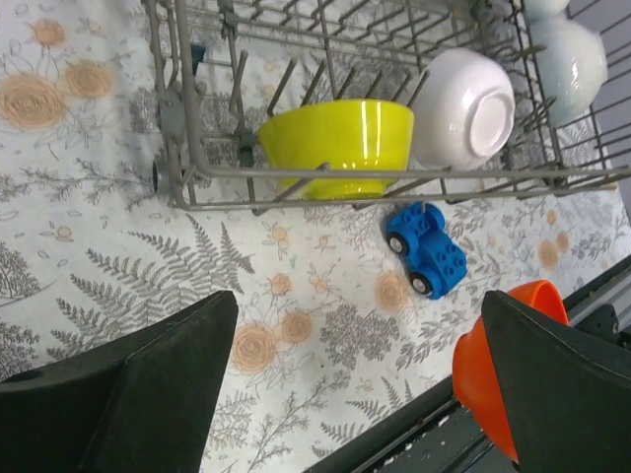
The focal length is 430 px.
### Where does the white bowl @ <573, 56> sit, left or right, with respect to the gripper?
Right.

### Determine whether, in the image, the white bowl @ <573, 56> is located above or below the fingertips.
Above.

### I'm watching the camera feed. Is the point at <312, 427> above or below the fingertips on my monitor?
Below.

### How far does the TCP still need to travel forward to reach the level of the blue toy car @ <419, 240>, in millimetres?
191 millimetres.

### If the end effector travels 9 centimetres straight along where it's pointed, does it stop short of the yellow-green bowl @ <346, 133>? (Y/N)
Y.

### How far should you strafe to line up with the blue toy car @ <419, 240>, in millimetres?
53 millimetres right.

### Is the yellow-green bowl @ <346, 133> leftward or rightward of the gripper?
Left.

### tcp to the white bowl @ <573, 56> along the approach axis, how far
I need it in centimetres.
34.9 centimetres.

